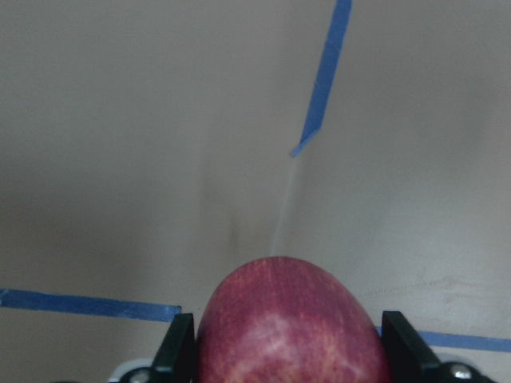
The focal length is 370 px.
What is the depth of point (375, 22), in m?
0.204
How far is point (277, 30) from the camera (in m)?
0.193
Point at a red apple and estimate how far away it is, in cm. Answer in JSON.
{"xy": [281, 321], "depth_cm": 11.6}
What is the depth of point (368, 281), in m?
0.230
